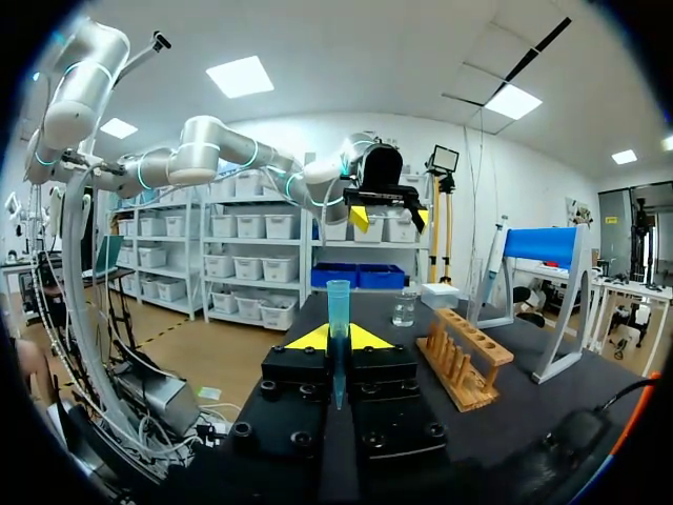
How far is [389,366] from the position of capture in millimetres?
75

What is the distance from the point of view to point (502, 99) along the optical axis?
1577mm

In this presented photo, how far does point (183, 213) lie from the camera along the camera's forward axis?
2475 millimetres

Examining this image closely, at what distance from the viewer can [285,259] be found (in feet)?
6.87

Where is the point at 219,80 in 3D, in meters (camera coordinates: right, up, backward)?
(-1.275, 1.731, -1.576)

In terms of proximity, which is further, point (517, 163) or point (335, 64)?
point (517, 163)

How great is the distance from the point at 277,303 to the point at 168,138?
10.969ft

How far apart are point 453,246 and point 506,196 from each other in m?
1.21

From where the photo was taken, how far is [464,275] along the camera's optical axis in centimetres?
247.3

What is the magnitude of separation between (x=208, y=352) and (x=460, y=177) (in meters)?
3.36

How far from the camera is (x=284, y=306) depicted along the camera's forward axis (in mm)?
2160

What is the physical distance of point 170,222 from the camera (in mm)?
2048

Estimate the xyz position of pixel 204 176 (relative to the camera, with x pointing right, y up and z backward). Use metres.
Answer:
(-0.349, 0.178, -0.471)

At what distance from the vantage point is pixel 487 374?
0.28 m

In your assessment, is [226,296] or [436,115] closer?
[226,296]

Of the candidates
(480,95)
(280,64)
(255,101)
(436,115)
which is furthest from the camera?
(436,115)

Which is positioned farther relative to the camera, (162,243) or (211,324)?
(162,243)

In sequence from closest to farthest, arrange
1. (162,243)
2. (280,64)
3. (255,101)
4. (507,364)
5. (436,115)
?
1. (507,364)
2. (280,64)
3. (255,101)
4. (436,115)
5. (162,243)

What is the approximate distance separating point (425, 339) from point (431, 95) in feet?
8.45

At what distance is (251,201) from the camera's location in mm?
2063

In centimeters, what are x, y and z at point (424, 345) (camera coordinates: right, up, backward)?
(17.5, -21.0, -40.9)

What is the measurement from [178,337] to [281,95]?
9.333 ft

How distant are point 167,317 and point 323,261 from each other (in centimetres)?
209.2
